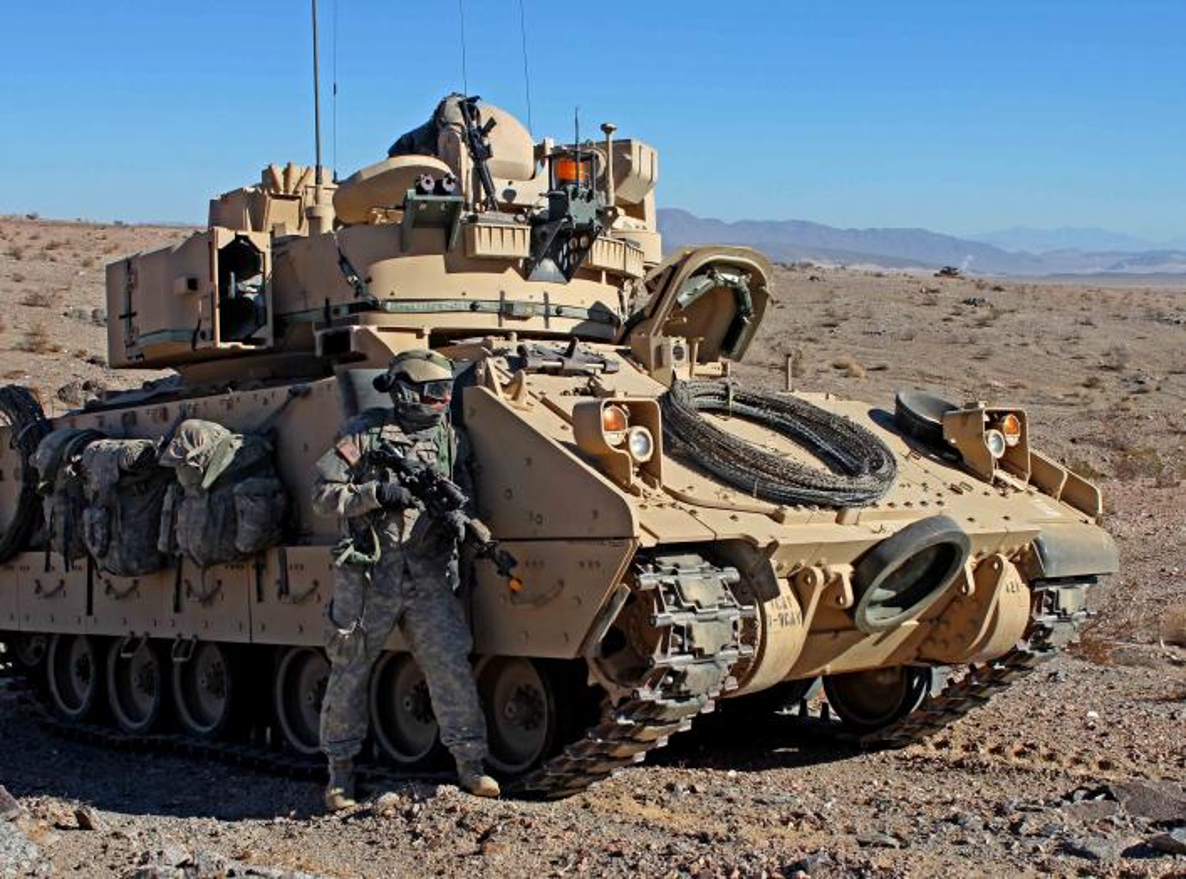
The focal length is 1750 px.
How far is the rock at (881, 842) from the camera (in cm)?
822.7
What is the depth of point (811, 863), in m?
7.47
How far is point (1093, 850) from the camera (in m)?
7.87
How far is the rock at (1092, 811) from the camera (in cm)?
894.5
